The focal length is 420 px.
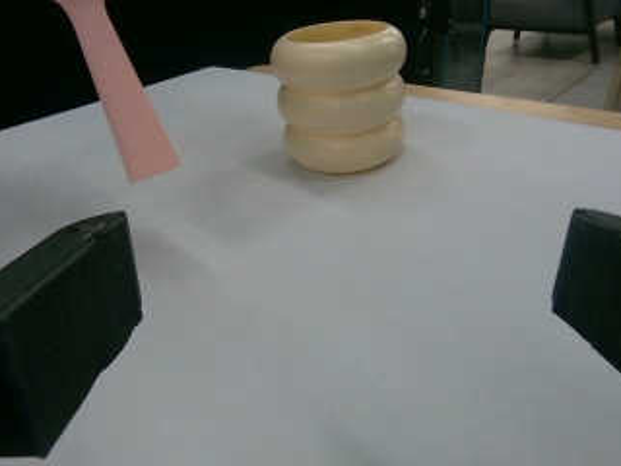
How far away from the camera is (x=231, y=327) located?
0.22 m

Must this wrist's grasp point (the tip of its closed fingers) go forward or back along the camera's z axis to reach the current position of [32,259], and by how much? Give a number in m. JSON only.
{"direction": "back", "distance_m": 0.044}

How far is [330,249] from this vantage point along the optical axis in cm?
26.1

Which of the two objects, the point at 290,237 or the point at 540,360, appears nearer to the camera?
the point at 540,360

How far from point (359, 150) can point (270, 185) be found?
0.08m

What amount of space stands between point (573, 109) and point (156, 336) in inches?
18.44

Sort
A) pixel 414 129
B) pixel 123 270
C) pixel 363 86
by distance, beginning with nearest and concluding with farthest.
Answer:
pixel 123 270 → pixel 363 86 → pixel 414 129

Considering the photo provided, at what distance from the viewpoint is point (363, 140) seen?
0.32 m

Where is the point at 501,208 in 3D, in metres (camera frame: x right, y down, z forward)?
(0.127, -0.016, 0.277)

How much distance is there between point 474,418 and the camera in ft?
0.53

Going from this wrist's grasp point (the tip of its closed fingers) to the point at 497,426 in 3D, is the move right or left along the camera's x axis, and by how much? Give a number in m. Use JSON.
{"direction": "right", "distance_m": 0.061}

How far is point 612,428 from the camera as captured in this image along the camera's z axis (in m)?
0.15

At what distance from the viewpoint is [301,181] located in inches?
13.37

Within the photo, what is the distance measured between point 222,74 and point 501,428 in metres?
0.63

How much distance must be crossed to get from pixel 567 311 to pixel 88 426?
0.609ft

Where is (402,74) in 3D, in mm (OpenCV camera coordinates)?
(356, -611, 1621)

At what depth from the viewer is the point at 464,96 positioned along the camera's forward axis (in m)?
0.52

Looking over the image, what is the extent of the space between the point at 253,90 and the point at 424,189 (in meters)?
0.34

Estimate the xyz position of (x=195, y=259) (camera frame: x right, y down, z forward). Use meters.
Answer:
(-0.073, 0.017, 0.268)

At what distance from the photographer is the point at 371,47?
0.29 meters

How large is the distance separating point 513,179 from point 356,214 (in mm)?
120

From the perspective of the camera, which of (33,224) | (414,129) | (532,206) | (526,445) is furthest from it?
(414,129)

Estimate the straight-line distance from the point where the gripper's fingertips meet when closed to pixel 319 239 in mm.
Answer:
160

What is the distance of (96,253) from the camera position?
75 mm

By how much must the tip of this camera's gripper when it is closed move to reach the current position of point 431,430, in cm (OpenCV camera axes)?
(3.6, 6.9, 4.8)

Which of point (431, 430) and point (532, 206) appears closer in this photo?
point (431, 430)
